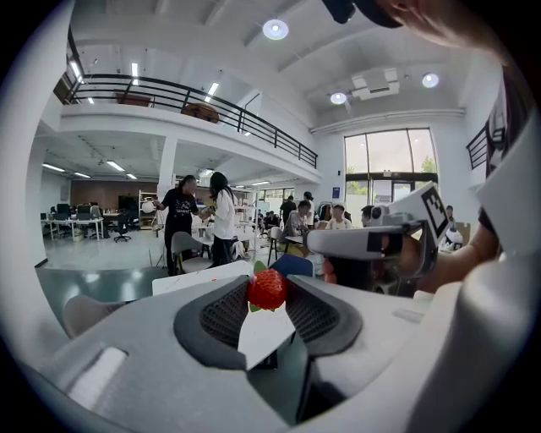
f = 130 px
The strawberry located at column 268, row 290 lies at roughly 0.3ft from the camera.
The range from the camera to point column 250, row 134 is 10.6ft.
Point column 288, row 141 appears at a camera distance of 13.1ft.
Measured point to point, point column 200, row 111 and the strawberry located at column 268, row 290 are 11.7ft apart.
Looking through the camera, point column 324, row 145 is about 16.9ft away.
